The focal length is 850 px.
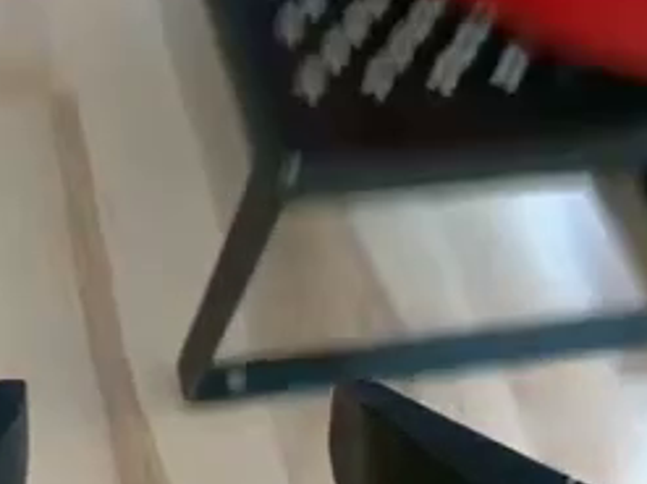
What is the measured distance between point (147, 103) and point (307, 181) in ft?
0.606

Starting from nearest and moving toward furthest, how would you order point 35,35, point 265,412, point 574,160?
point 574,160 < point 265,412 < point 35,35

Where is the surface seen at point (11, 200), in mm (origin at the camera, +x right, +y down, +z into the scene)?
(-114, -16, 299)

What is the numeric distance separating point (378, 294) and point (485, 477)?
0.246 metres

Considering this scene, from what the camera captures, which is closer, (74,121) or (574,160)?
(574,160)

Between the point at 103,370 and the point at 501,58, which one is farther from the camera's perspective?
the point at 103,370

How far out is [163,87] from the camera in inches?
13.73

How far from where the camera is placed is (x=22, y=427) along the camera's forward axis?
0.092 meters

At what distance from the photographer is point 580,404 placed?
329 mm

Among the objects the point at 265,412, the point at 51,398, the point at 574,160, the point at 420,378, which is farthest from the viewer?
the point at 420,378

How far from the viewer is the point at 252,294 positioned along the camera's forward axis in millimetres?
310

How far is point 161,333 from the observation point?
291 mm

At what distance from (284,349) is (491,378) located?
7.5cm

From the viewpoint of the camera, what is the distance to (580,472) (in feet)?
1.030

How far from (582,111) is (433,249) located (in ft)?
0.481

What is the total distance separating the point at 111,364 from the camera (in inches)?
10.96

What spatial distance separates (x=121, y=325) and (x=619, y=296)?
193mm

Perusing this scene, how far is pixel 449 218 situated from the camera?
356 mm

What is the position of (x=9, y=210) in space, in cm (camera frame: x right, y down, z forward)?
(-11.4, -1.2, 29.6)

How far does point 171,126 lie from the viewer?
1.113ft

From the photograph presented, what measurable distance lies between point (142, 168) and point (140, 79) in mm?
45

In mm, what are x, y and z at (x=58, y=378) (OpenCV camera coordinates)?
(-87, 45, 270)

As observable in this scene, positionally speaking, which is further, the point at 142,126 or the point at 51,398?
the point at 142,126
